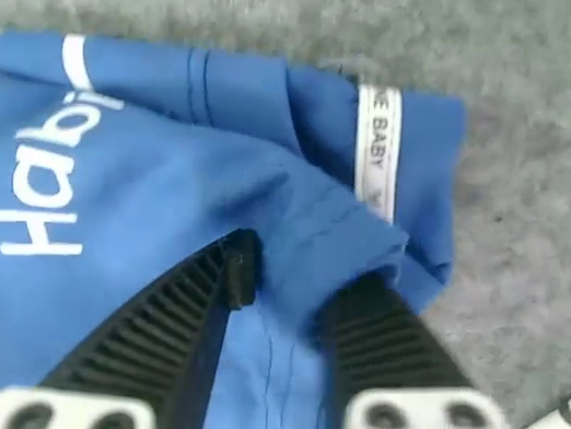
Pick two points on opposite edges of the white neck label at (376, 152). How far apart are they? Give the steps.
Real size ≈ 1.2 cm
Edges: (356, 152), (399, 154)
Size in the image = √((399 − 356)² + (154 − 152)²) = 43 px
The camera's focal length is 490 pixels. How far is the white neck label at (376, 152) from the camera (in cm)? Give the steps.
Depth = focal length × real size / size in the image = 490 × 1.2 / 43 = 13.7 cm
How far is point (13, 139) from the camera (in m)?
0.12
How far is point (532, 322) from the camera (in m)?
0.17
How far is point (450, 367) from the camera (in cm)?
8.6
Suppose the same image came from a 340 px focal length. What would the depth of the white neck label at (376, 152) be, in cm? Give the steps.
Depth = focal length × real size / size in the image = 340 × 1.2 / 43 = 9.5 cm
